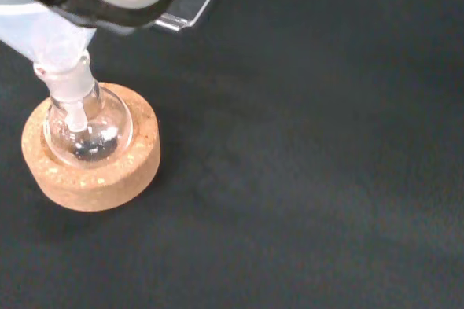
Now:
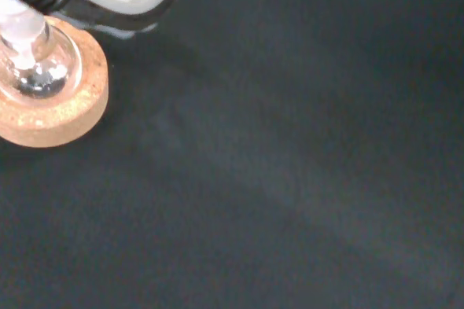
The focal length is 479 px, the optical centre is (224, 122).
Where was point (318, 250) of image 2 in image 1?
[414, 267]
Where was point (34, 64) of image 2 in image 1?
[87, 125]
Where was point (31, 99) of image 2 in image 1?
[88, 162]
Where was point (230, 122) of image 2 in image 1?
[286, 152]
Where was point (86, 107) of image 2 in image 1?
[143, 158]
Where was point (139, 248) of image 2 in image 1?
[222, 295]
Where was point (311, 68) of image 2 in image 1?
[354, 86]
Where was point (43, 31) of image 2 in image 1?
[93, 89]
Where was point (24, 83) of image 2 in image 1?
[79, 148]
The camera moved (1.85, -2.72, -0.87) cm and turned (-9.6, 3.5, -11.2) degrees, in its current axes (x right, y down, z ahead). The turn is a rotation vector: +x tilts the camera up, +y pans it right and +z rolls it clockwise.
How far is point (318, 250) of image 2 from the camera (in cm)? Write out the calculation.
In image 1: (414, 267)
Lens distortion: small
Without the rotation = (414, 267) rotated by (9.6, -3.5, 11.2) degrees = (352, 210)
Parallax in y = 210 - 250 = -40 px
Pixels from centre = 210 - 122 = 88 px
Depth = (focal length × move down - pixels from centre × move ahead) / parallax = (479 × (-2.72) - 88 × (-0.87)) / (-40) = (-1302.88 - (-76.56)) / (-40) = -1226.32 / (-40) = 30.7 cm
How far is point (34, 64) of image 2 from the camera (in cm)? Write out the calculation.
In image 1: (87, 125)
Lens distortion: small
Without the rotation = (87, 125) rotated by (9.6, -3.5, 11.2) degrees = (62, 13)
Parallax in y = 13 - 64 = -51 px
Pixels from centre = 13 - 122 = -109 px
Depth = (focal length × move down - pixels from centre × move ahead) / parallax = (479 × (-2.72) - (-109) × (-0.87)) / (-51) = (-1302.88 - 94.83) / (-51) = -1397.71 / (-51) = 27.4 cm
